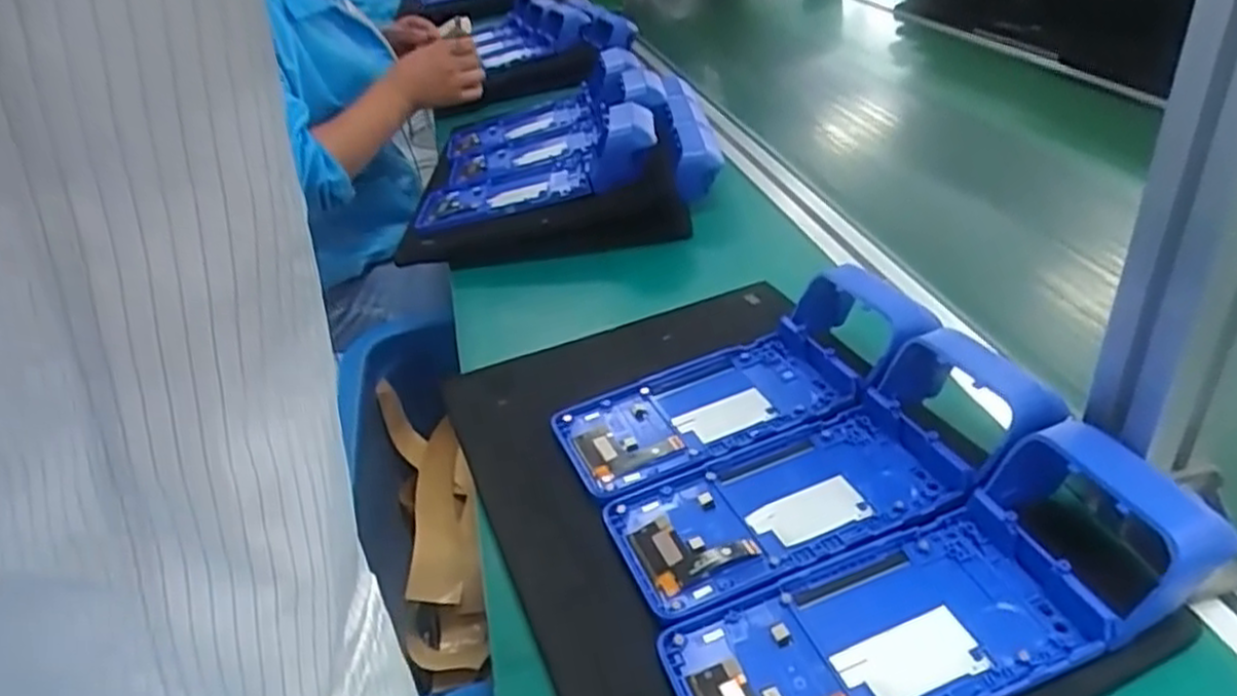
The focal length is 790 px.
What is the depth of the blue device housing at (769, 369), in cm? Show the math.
Edges: (580, 476), (913, 300)
Physical size ≈ 21.9 cm
Apparent size = √((913 − 580)² + (476 − 300)²) = 377 px
Depth = focal length × physical size ÷ apparent size = 790 × 21.9 ÷ 377 = 45.9 cm
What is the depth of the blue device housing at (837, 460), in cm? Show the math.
Edges: (637, 587), (1028, 375)
Physical size ≈ 21.7 cm
Apparent size = √((1028 − 637)² + (587 − 375)²) = 445 px
Depth = focal length × physical size ÷ apparent size = 790 × 21.7 ÷ 445 = 38.5 cm
